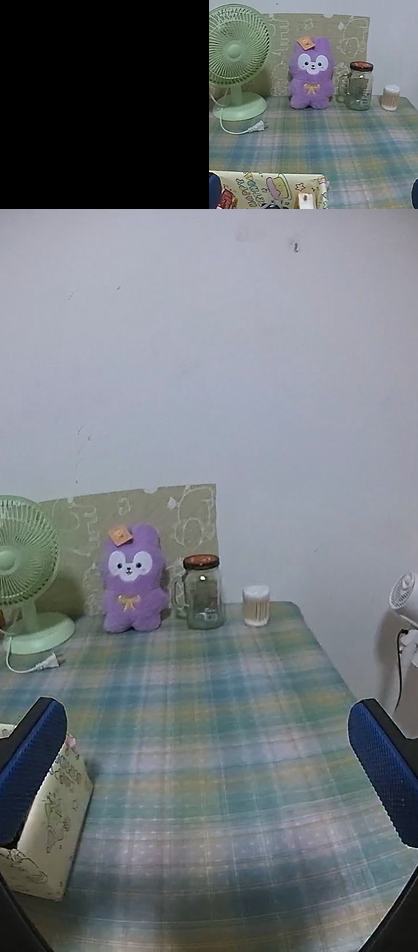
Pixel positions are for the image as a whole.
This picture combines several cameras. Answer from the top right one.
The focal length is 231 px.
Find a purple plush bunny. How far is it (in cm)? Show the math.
Pixel: (312, 79)
Endpoints: (312, 39), (312, 108)
Apparent span = 108 - 39 = 69 px
Actual span ≈ 21.6 cm
Depth = focal length · actual span / apparent span = 231 · 21.6 / 69 = 72.3 cm
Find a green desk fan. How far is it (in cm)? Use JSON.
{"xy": [232, 60], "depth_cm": 51.8}
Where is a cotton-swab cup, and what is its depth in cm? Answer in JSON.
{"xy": [390, 98], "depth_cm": 70.1}
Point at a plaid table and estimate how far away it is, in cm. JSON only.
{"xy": [369, 165], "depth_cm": 47.7}
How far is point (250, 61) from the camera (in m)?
0.554
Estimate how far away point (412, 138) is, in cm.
57.0
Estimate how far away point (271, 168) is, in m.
0.462
